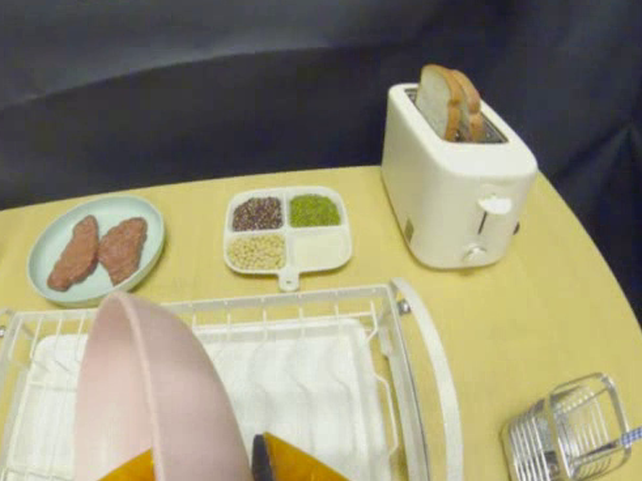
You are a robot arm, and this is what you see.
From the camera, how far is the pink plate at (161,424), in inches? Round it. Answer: 3
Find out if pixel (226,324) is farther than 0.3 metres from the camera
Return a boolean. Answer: True
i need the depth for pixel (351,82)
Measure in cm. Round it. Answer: 65
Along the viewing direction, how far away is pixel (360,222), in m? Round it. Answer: 0.58
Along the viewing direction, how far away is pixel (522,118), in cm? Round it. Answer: 75
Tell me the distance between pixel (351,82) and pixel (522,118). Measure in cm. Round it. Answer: 37
